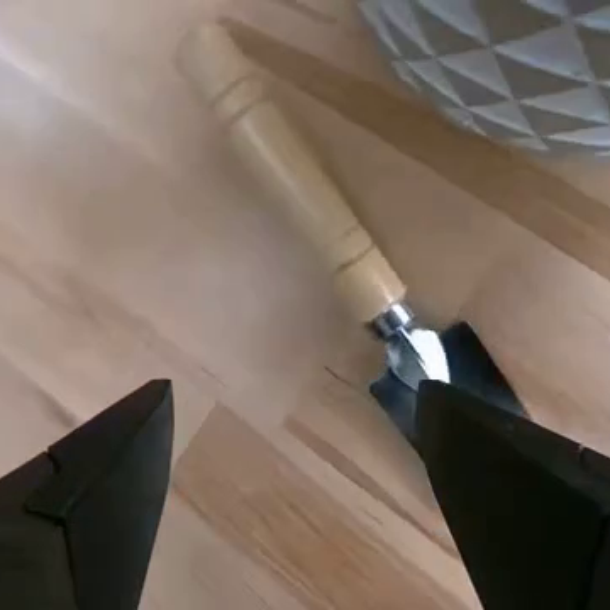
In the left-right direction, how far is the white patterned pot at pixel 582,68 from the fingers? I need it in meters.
0.041 meters to the right, more or less.
